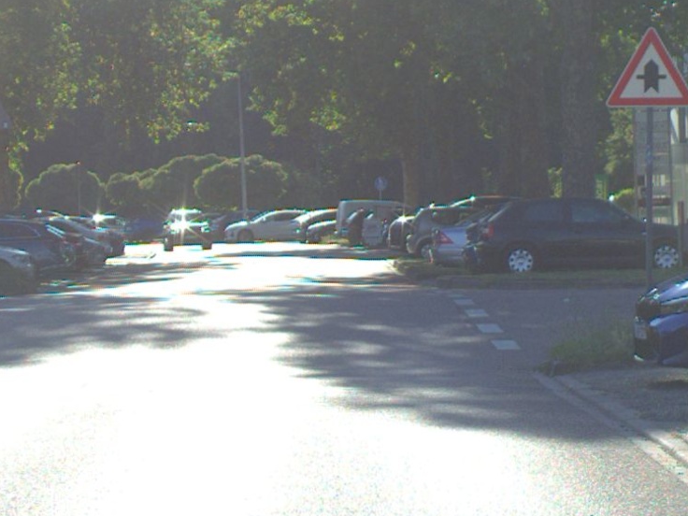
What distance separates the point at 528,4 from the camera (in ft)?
203

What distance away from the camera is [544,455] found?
775 inches

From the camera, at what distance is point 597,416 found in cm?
2364

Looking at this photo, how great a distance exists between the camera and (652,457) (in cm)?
1960

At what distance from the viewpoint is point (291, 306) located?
41910 millimetres

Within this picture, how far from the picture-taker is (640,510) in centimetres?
1624

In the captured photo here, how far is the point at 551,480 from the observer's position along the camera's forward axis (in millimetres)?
18095

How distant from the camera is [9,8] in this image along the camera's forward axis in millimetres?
71061
